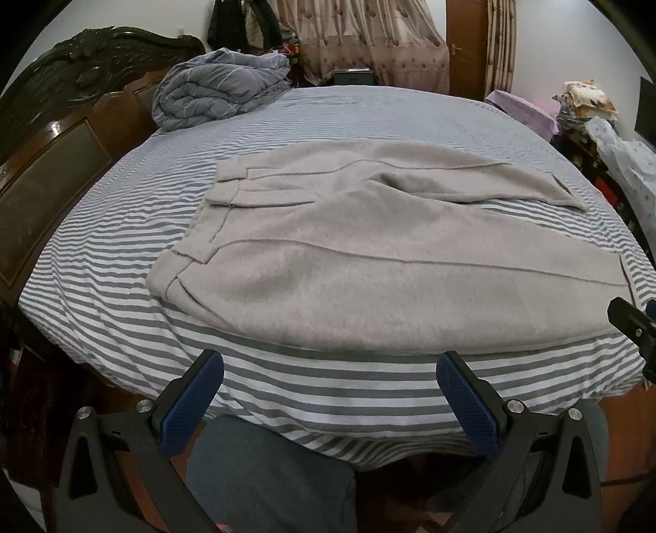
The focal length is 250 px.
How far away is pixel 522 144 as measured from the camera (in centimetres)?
58.9

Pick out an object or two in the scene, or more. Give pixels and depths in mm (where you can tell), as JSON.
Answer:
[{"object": "bed", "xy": [123, 229], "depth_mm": 380}, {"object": "folded grey-blue duvet", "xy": [217, 86], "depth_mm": 725}, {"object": "dark wooden headboard", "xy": [61, 122]}]

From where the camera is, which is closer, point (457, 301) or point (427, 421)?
point (427, 421)

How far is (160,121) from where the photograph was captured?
2.669ft

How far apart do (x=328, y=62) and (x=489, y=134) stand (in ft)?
9.563

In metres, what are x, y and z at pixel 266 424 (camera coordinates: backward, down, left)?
(-0.201, 0.137, 0.057)

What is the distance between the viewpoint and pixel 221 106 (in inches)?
30.94

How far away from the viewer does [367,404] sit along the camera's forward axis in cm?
20.3

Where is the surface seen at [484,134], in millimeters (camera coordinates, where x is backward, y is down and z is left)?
(-595, -459, -504)

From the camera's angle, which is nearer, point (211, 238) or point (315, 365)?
point (315, 365)

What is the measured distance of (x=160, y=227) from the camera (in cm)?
36.4

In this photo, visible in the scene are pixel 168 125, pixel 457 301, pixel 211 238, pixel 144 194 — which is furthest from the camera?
pixel 168 125

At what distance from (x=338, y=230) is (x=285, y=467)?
0.258 metres

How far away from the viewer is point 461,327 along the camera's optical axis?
21.6 cm

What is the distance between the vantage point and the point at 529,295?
22.9 centimetres

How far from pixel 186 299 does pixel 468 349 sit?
0.294m

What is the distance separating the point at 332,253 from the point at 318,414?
166 mm

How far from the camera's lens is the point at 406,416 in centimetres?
19.4
